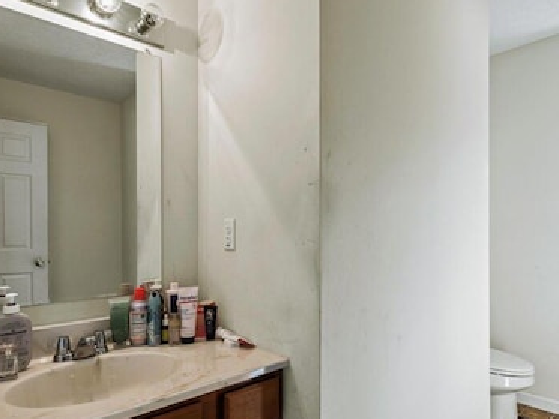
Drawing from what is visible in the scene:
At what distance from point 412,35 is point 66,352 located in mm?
1656

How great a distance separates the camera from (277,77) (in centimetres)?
132

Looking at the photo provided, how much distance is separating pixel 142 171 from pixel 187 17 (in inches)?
26.9

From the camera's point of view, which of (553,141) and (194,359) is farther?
(553,141)

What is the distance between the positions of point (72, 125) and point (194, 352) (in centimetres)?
90

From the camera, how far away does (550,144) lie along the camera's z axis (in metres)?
2.52

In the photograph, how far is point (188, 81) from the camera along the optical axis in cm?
168

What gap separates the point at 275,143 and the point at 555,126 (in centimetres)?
218

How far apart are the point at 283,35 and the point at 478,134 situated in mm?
1134

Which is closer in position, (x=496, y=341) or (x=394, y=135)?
(x=394, y=135)

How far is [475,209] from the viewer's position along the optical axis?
1.85 m

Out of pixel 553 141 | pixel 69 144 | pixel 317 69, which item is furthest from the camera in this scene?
pixel 553 141

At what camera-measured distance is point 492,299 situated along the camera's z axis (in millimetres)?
2765

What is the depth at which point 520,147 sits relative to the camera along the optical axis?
266cm

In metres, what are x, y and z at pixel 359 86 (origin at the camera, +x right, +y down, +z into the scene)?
(0.27, -0.40, 1.30)

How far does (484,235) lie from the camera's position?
75.2 inches

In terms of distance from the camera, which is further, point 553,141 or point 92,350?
point 553,141

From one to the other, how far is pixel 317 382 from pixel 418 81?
3.87ft

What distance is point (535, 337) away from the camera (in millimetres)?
2529

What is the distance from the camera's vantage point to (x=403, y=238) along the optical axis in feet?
4.76

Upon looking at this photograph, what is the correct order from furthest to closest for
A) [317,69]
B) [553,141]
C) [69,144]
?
[553,141]
[69,144]
[317,69]

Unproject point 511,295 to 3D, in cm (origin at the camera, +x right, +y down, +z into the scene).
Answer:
(165, 61, 267)

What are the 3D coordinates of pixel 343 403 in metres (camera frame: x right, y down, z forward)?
(0.20, 0.61, 1.20)
